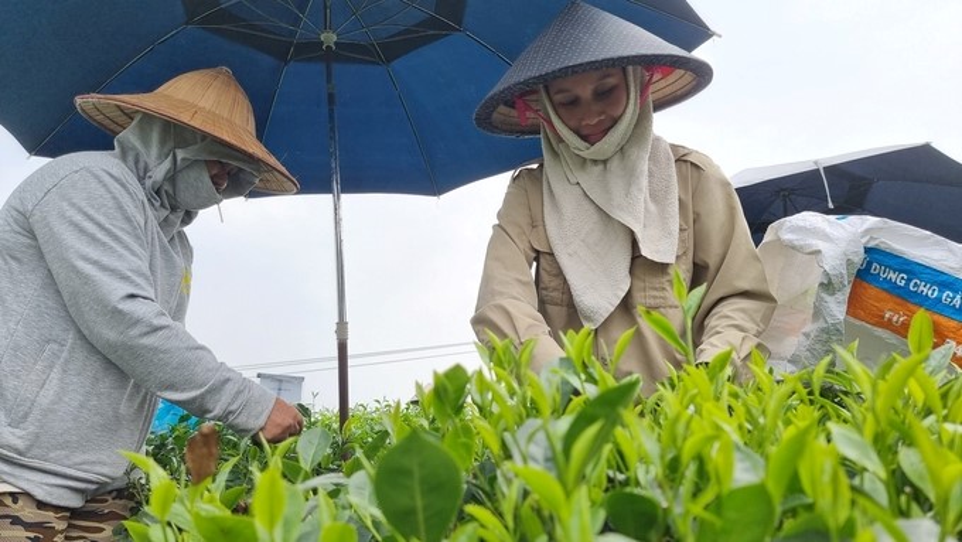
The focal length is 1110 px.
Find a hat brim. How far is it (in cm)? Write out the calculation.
Pixel: (661, 89)
Endpoints: (474, 115), (709, 67)
Size in the image = sqrt((709 - 474)**2 + (115 - 67)**2) = 240 px
Physical size ~ 44.9 cm
Depth = focal length * physical size / size in the image = 1110 * 44.9 / 240 = 207.7 cm
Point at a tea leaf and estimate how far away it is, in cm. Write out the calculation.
Pixel: (603, 412)
Endpoints: (563, 447), (640, 379)
Size in the image = sqrt((640 - 563)**2 + (447 - 379)**2) = 103 px
Physical size ~ 8.4 cm
Depth = focal length * physical size / size in the image = 1110 * 8.4 / 103 = 90.5 cm
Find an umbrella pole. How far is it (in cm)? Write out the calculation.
Pixel: (338, 246)
Endpoints: (333, 43), (341, 428)
Size in the image = sqrt((341 - 333)**2 + (428 - 43)**2) = 385 px
Physical size ~ 97.4 cm
Depth = focal length * physical size / size in the image = 1110 * 97.4 / 385 = 280.8 cm
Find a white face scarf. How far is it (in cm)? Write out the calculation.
Pixel: (609, 203)
Endpoints: (594, 327), (626, 70)
Size in the image = sqrt((626 - 594)**2 + (327 - 70)**2) = 259 px
Physical size ~ 43.9 cm
Depth = focal length * physical size / size in the image = 1110 * 43.9 / 259 = 188.1 cm
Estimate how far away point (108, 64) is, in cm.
261.3
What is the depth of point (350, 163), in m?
3.21
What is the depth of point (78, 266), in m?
1.80
